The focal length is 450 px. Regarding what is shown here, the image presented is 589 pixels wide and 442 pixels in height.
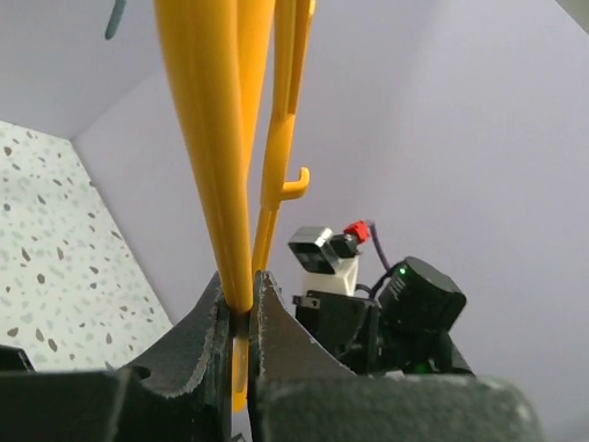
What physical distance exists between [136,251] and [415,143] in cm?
61.6

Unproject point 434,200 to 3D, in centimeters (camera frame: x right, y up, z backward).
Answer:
(24.9, 3.8, -82.0)

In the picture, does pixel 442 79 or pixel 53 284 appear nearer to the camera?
pixel 53 284

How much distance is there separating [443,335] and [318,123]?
0.526m

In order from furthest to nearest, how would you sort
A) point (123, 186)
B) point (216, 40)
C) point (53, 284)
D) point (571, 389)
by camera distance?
point (123, 186), point (571, 389), point (53, 284), point (216, 40)

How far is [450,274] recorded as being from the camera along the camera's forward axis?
31.76 inches

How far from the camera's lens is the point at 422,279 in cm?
42.6

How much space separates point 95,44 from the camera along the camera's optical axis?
806 millimetres

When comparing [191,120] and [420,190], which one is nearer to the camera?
[191,120]

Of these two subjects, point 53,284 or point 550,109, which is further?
point 550,109

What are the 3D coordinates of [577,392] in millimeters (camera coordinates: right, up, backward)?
(460, -278, -761)

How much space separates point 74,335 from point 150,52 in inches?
22.77

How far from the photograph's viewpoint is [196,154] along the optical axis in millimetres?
66

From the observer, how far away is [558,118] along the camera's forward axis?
77.8 centimetres

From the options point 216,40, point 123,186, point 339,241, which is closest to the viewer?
point 216,40

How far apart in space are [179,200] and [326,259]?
611 mm

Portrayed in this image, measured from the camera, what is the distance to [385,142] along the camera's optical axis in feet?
2.766

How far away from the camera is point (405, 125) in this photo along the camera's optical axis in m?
0.836

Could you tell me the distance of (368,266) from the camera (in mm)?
842

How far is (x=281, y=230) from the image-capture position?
881mm

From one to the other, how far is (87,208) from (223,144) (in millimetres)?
941

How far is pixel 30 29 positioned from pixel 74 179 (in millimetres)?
327

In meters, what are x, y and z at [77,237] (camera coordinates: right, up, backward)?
(-0.406, -0.030, -0.825)
